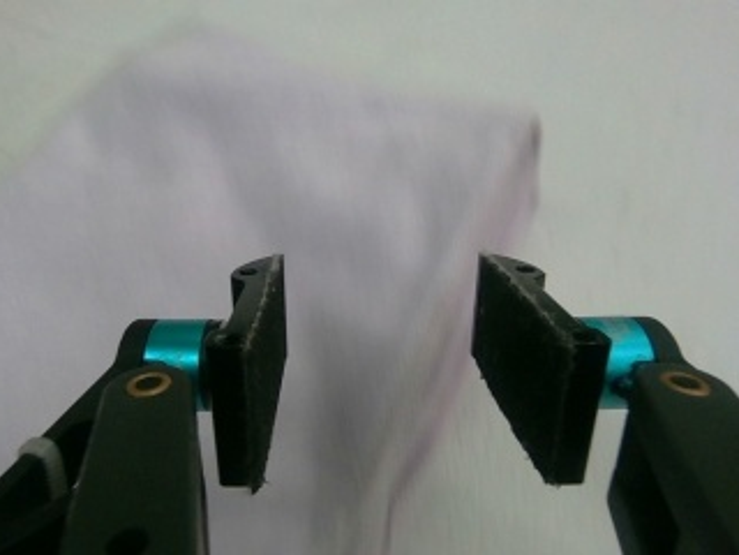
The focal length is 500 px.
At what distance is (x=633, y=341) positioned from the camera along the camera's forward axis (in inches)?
3.00

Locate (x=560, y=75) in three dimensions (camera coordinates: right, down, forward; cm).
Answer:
(8.9, -9.6, 24.4)

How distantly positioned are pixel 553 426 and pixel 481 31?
0.24m

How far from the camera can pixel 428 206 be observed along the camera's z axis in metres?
0.20

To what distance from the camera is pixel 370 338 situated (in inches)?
6.84

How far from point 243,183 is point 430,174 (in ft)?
0.26

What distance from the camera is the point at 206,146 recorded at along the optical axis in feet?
0.74

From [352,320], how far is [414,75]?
0.14 m

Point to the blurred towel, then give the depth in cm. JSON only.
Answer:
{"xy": [188, 232], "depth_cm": 20.0}

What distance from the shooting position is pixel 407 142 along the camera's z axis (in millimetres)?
223

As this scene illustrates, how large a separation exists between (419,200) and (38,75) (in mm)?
223

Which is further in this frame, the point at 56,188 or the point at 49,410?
the point at 56,188

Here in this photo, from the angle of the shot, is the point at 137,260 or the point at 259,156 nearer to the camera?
the point at 137,260

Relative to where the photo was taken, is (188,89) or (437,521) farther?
(188,89)

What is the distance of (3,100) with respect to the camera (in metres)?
0.25

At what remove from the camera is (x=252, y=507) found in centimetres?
14.6

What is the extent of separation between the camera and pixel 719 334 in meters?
0.17

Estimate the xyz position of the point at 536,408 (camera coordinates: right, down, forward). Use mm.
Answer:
(25, 19, 77)
